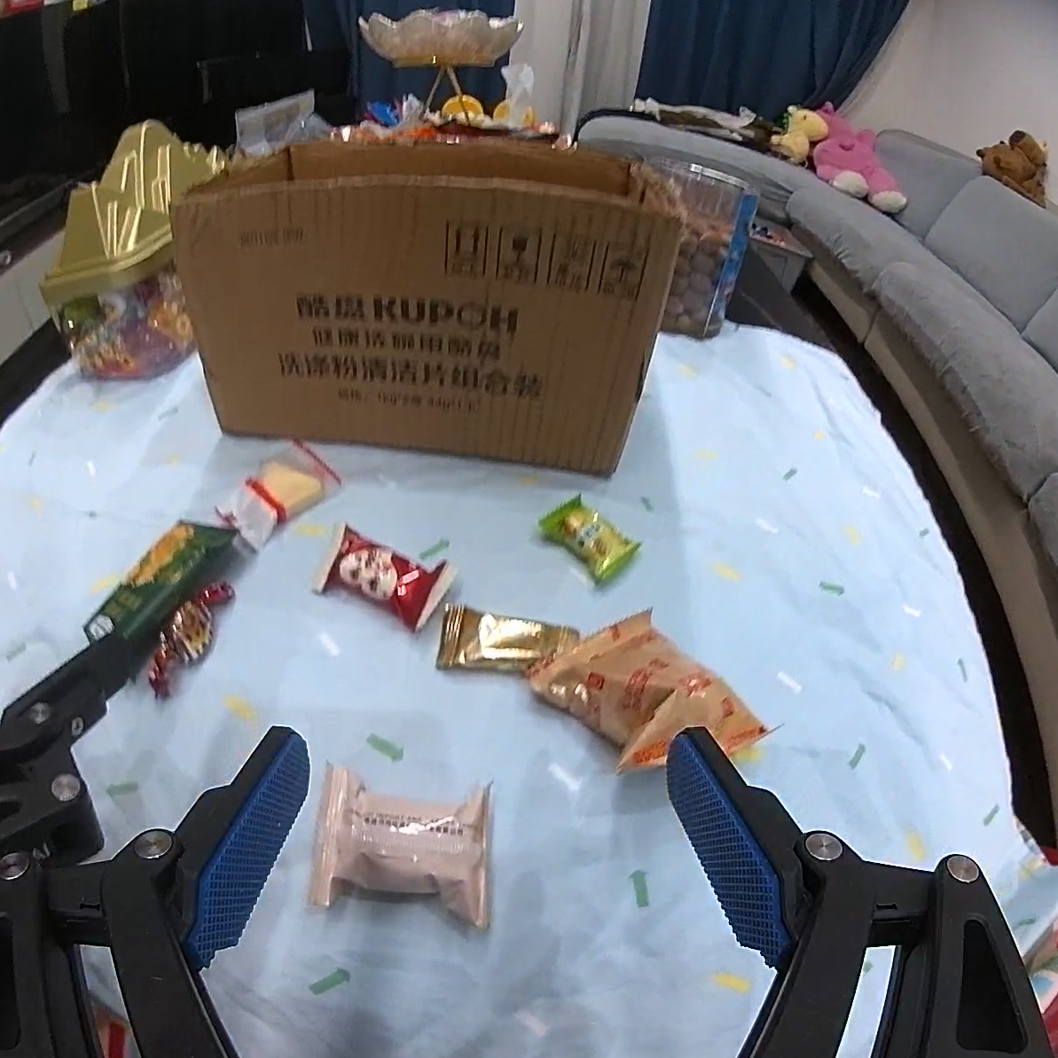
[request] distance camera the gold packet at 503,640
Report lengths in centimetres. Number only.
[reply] 22.3
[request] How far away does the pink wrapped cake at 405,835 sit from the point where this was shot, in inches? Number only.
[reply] 6.1
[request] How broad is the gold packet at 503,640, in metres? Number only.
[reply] 0.024
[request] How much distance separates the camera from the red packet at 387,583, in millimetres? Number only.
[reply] 224
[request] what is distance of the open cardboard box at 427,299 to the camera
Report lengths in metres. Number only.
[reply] 0.214
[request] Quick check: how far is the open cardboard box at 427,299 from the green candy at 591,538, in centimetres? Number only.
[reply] 13.2
